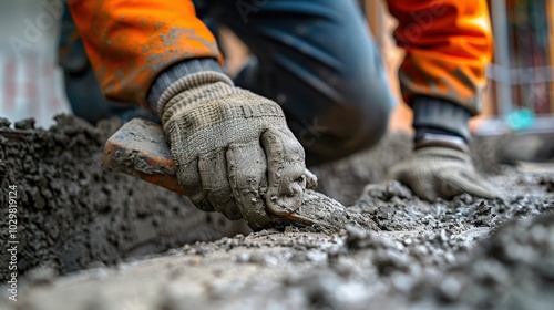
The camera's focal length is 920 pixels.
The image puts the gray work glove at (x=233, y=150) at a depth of 0.91 m.
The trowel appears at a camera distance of 0.95 m.
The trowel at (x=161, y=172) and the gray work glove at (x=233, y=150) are 0.09 m apart.
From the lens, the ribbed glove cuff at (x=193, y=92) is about 0.98 m away.
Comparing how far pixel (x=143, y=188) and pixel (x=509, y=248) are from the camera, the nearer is pixel (x=509, y=248).
